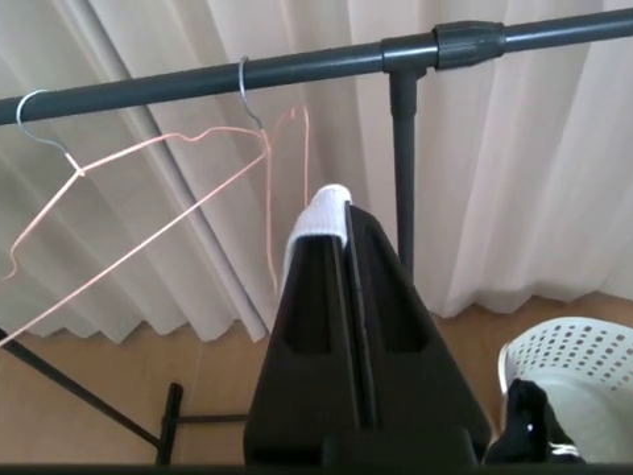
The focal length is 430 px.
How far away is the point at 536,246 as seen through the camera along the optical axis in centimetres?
114.0

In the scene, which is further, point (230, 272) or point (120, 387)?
point (120, 387)

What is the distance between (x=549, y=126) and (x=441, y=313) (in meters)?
0.726

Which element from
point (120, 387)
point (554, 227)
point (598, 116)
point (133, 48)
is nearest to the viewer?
point (133, 48)

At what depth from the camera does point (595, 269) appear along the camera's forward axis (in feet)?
4.151

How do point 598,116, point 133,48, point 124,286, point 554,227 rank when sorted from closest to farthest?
point 133,48
point 598,116
point 554,227
point 124,286

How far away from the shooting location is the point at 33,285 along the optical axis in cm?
134.0

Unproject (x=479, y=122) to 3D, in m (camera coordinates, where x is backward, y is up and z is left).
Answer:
(-0.841, 0.226, -0.318)

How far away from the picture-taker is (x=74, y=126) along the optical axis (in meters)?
0.845

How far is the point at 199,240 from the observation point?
107.4 centimetres

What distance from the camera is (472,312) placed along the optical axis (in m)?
1.507

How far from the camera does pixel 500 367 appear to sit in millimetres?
1011

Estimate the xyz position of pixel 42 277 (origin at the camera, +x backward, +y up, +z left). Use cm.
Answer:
(-127.9, -12.3, 83.6)

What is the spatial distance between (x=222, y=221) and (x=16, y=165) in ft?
1.557

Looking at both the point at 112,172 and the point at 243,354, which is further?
the point at 243,354

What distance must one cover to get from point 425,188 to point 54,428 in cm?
149.6

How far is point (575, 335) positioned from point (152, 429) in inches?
51.92

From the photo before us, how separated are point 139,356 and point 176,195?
0.917 metres

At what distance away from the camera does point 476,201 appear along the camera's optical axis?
3.336 ft

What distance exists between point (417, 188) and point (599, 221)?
47.4 cm

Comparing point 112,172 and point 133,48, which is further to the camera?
point 112,172

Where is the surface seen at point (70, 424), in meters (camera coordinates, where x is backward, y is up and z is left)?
(-1.480, -0.662, 0.871)

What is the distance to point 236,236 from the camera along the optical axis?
111.3 cm
